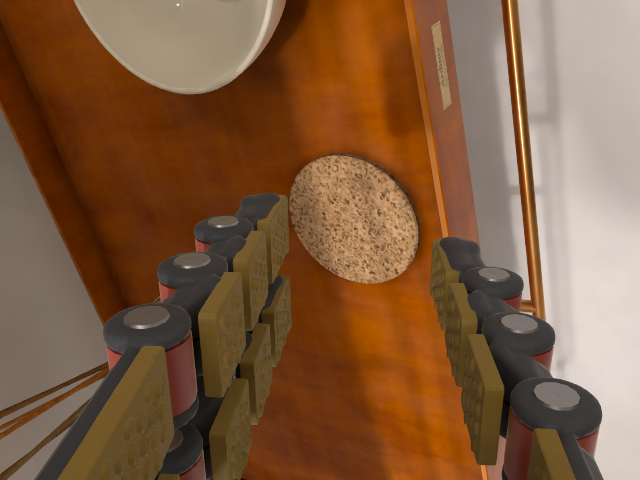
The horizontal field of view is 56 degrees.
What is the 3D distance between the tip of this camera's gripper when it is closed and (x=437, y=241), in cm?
3.0

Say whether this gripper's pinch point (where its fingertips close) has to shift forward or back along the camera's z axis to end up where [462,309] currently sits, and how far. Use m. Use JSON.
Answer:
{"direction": "back", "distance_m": 0.030}

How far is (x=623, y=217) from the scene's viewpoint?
59.6 centimetres

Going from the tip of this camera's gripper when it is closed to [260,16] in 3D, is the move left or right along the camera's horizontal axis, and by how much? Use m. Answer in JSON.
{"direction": "left", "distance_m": 0.045}

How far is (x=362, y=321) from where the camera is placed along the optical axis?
18.53 inches

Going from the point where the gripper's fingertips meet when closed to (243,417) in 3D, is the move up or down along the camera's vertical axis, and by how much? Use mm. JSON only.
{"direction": "down", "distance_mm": 24}

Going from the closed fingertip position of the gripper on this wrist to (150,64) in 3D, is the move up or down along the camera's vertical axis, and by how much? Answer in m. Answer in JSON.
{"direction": "up", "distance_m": 0.121}

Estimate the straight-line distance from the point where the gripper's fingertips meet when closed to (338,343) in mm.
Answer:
336

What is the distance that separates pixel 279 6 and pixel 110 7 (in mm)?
128

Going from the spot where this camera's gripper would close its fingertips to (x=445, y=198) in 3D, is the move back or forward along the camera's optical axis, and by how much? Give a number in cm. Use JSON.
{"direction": "forward", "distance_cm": 18.0}

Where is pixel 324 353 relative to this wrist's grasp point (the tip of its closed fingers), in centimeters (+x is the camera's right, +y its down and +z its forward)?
(-0.7, 8.1, 34.4)

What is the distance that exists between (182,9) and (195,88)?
0.071m

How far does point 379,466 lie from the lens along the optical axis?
0.552 m

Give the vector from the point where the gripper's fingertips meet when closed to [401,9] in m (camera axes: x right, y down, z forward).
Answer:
(0.034, -0.142, 0.167)

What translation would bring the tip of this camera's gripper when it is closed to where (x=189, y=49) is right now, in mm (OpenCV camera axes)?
(-92, -133, 209)

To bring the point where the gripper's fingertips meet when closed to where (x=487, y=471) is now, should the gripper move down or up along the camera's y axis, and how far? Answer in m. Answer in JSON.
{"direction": "down", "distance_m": 0.153}

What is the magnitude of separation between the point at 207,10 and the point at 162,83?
0.060m

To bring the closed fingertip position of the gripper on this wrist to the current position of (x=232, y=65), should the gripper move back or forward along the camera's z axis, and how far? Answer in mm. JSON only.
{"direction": "forward", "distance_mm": 182}

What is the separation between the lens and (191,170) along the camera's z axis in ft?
1.583

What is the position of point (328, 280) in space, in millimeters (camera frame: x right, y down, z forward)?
(7, 31, 467)
